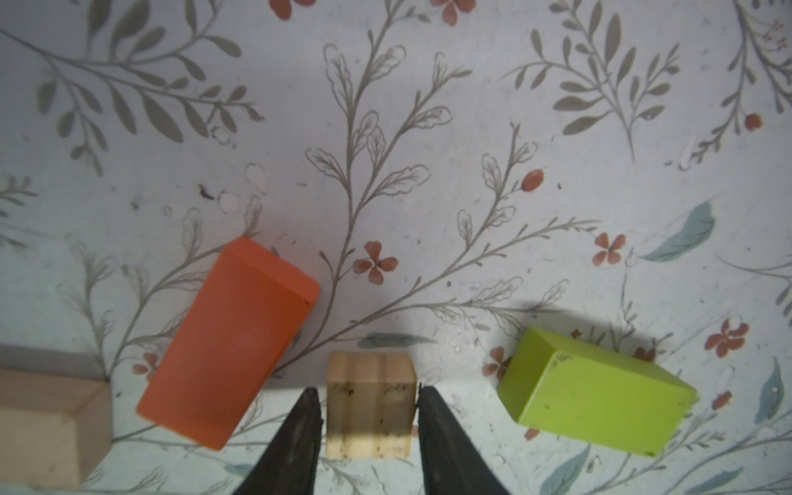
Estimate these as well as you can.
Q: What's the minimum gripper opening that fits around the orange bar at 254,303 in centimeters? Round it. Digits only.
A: 3
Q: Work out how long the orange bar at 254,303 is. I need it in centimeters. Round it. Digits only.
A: 6
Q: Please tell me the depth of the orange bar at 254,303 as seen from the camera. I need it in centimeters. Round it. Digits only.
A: 8
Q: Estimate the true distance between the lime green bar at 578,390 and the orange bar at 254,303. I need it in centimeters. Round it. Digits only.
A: 11
